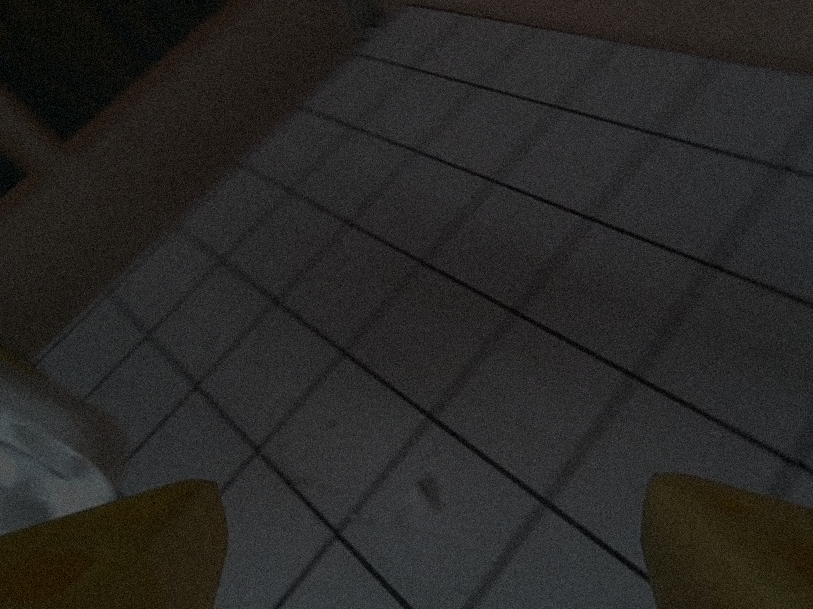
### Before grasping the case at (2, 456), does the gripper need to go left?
Yes.

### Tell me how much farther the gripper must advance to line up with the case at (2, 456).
Approximately 5.0 cm.

